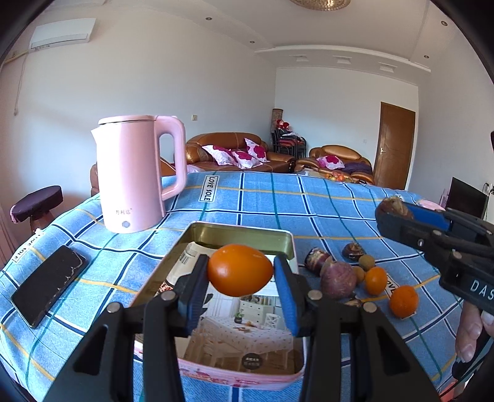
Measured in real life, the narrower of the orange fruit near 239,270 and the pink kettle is the orange fruit.
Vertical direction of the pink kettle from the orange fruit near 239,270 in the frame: up
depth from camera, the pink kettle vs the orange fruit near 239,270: farther
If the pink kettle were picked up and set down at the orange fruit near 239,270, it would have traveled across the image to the right.
